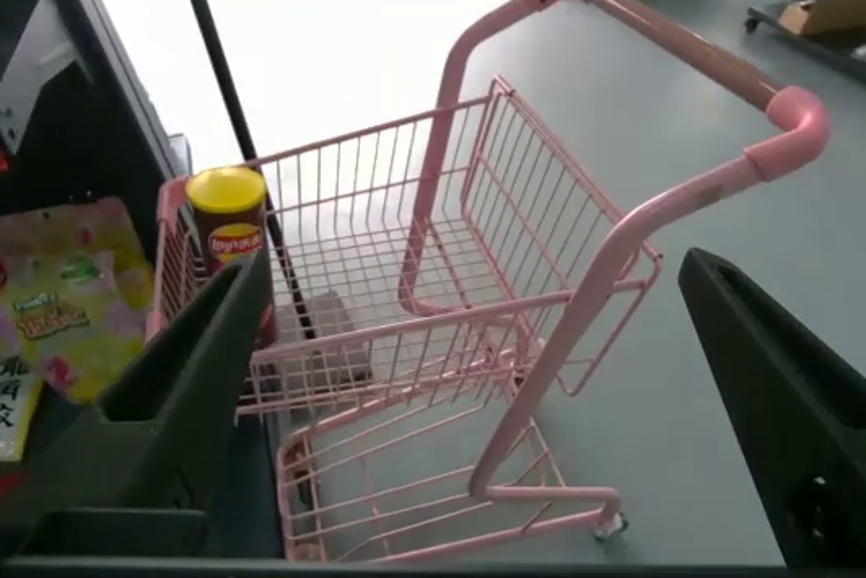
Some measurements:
Q1. distance from camera to the yellow lid?
A1. 48.9 centimeters.

Q2. will need to grip the yellow lid, how wide is it
A2. 7.0 centimeters.

